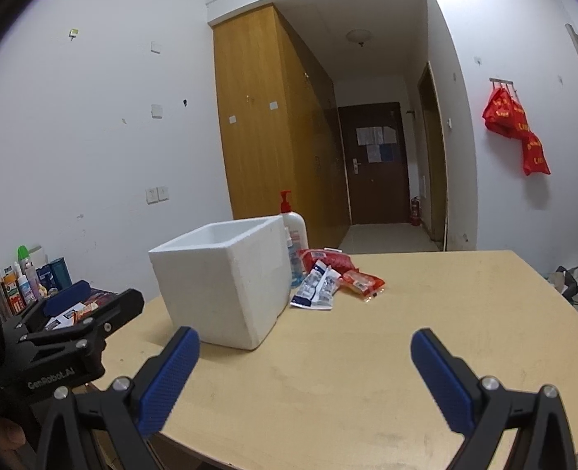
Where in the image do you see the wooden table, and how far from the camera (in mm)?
[449, 326], 303 mm

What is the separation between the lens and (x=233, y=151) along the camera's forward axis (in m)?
1.934

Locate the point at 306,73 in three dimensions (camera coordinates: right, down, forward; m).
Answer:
(0.151, -1.686, 2.242)

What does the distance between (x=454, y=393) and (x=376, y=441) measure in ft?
0.575

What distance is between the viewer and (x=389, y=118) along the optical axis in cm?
361.8

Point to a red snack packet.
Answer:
(363, 283)

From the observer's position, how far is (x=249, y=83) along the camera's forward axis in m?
1.737

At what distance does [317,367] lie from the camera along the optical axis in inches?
11.32

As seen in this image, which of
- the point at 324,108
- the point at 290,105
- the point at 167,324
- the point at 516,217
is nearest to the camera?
the point at 167,324

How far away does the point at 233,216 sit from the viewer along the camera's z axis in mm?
2088

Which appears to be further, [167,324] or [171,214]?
[171,214]

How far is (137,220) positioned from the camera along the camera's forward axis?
47.40 inches

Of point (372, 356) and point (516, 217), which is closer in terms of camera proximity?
point (372, 356)

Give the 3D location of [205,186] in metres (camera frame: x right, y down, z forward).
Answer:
(-0.610, -0.360, 1.754)

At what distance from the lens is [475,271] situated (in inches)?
17.60

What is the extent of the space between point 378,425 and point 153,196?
1487 millimetres

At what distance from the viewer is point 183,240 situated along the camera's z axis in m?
0.429

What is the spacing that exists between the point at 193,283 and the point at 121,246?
1.045 metres

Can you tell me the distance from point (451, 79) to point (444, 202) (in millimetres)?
1624
